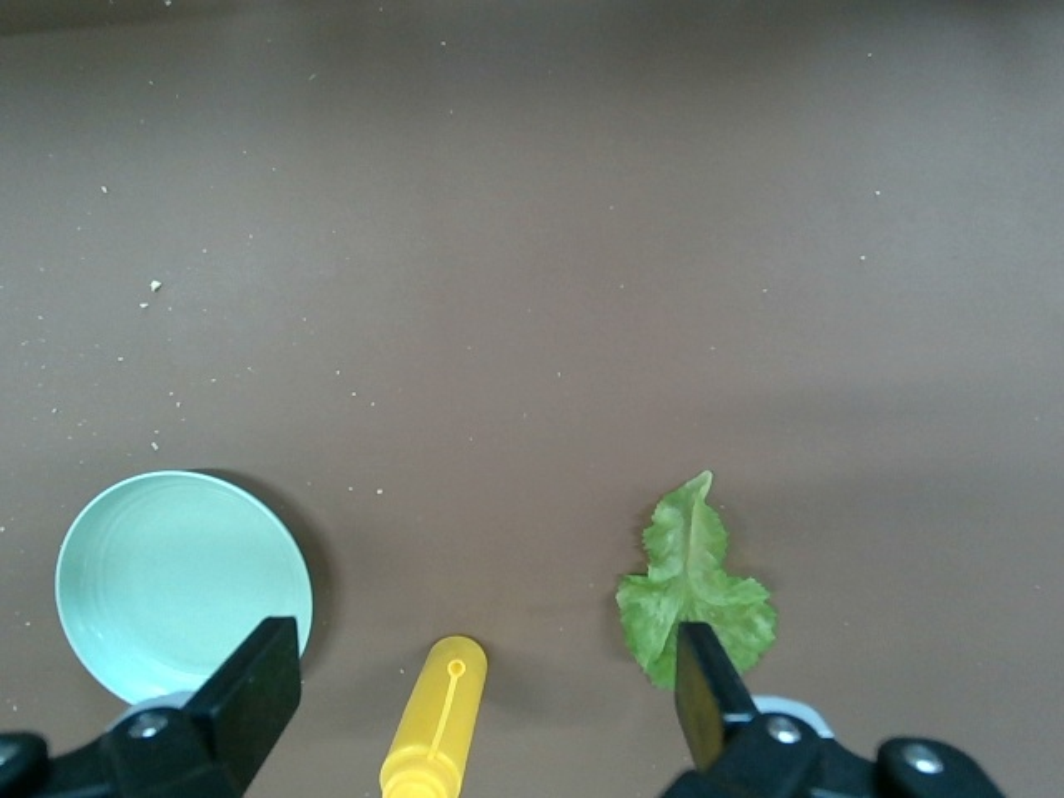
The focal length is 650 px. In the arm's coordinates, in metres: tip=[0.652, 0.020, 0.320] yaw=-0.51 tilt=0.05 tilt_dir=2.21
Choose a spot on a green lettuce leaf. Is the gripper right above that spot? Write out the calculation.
Green lettuce leaf: at (685, 586)
Spot straight below the gripper: (539, 441)
Offset right in the picture: about 0.108 m
Offset up in the picture: about -0.108 m
Picture right, in the arm's axes = (cos(yaw), sin(yaw)) = (cos(-0.51), sin(-0.51)) = (0.873, -0.488)
Picture up, in the arm's axes = (-sin(yaw), cos(yaw)) = (0.488, 0.873)
Move = offset right * picture right + offset up * picture up = 0.108 * (0.873, -0.488) + (-0.108) * (0.488, 0.873) = (0.042, -0.147) m
Goal = tip + move = (0.652, 0.020) + (0.042, -0.147) = (0.694, -0.127) m
Length of the move = sqrt(0.042^2 + (-0.147)^2) = 0.153 m
Lined up (within 0.02 m)? 0.153 >= 0.02, so no
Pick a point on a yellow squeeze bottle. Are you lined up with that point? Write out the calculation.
Yellow squeeze bottle: at (426, 757)
Spot straight below the gripper: (539, 441)
Offset right in the picture: about -0.062 m
Offset up in the picture: about -0.162 m
Picture right, in the arm's axes = (cos(yaw), sin(yaw)) = (cos(-0.51), sin(-0.51)) = (0.873, -0.488)
Picture up, in the arm's axes = (-sin(yaw), cos(yaw)) = (0.488, 0.873)
Move = offset right * picture right + offset up * picture up = -0.062 * (0.873, -0.488) + (-0.162) * (0.488, 0.873) = (-0.133, -0.111) m
Goal = tip + move = (0.652, 0.020) + (-0.133, -0.111) = (0.519, -0.091) m
Length of the move = sqrt((-0.133)^2 + (-0.111)^2) = 0.173 m
Lined up (within 0.02 m)? 0.173 >= 0.02, so no
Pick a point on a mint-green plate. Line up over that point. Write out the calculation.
Mint-green plate: at (175, 561)
Spot straight below the gripper: (539, 441)
Offset right in the picture: about -0.285 m
Offset up in the picture: about -0.092 m
Picture right, in the arm's axes = (cos(yaw), sin(yaw)) = (cos(-0.51), sin(-0.51)) = (0.873, -0.488)
Picture up, in the arm's axes = (-sin(yaw), cos(yaw)) = (0.488, 0.873)
Move = offset right * picture right + offset up * picture up = -0.285 * (0.873, -0.488) + (-0.092) * (0.488, 0.873) = (-0.294, 0.059) m
Goal = tip + move = (0.652, 0.020) + (-0.294, 0.059) = (0.358, 0.079) m
Length of the move = sqrt((-0.294)^2 + 0.059^2) = 0.300 m
Lined up before the move (within 0.02 m)? 0.300 >= 0.02, so no
